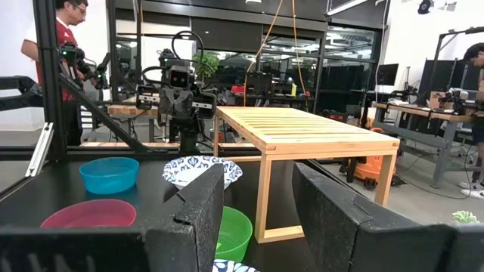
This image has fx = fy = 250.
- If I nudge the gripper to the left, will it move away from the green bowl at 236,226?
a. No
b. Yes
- a
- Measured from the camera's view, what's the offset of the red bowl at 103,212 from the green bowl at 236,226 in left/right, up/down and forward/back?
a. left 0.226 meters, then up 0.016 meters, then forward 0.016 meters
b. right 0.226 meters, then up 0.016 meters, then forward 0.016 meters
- a
